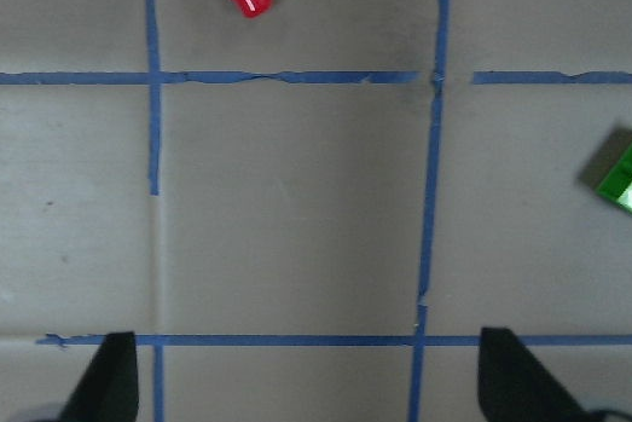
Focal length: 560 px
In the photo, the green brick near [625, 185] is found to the right of the gripper.
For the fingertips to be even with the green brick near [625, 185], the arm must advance 30.3 cm.
